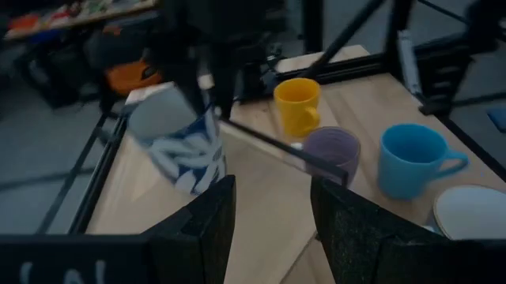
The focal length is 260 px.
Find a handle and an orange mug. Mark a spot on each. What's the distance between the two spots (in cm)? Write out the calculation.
Handle: at (454, 155), depth ~ 36.6 cm
Orange mug: at (297, 91), depth ~ 54.4 cm
Gap across the image ~ 23.4 cm
Depth gap = 54.4 - 36.6 = 17.8 cm
Distance = sqrt(gap across the image**2 + depth gap**2) = sqrt(23.4**2 + 17.8**2) = 29.4 cm
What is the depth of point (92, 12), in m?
2.411
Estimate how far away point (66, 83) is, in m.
2.555
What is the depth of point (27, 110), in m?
2.748
